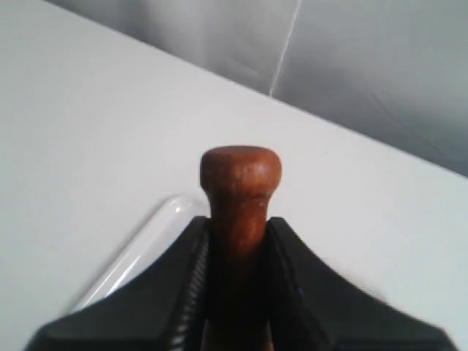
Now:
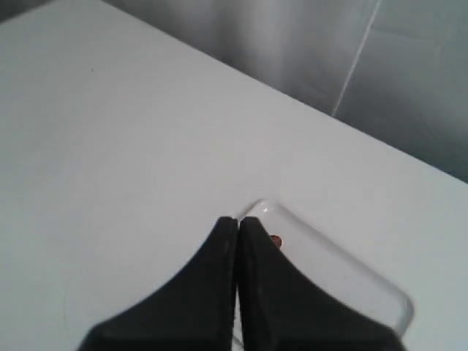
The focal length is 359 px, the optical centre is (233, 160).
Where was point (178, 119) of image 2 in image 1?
[64, 106]
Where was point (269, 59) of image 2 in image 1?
[188, 34]
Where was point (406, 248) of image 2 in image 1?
[365, 259]
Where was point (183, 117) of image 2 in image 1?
[71, 103]
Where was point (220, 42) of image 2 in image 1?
[127, 13]
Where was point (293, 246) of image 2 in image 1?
hidden
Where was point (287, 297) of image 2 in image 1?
on the gripper
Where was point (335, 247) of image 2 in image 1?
hidden
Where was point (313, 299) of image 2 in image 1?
on the gripper
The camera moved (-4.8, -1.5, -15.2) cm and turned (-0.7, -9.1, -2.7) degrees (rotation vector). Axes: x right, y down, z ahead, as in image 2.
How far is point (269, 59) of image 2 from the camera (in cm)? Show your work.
Same point in image 1: (188, 34)
Lens distortion: small
Without the rotation = (188, 34) rotated by (0.7, 9.1, 2.7) degrees = (251, 29)
Shift in y = 29 - 59 = -30 px
Pixels from centre = 29 - 160 = -131 px
Depth = (focal length · move down - pixels from centre · move ahead) / shift = (359 · (-1.5) - (-131) · (-15.2)) / (-30) = (-538.5 - 1991.2) / (-30) = -2529.7 / (-30) = 84.3 cm
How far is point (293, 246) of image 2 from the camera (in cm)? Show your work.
Same point in image 1: hidden, so can't triangulate
Depth ≈ 54.4 cm
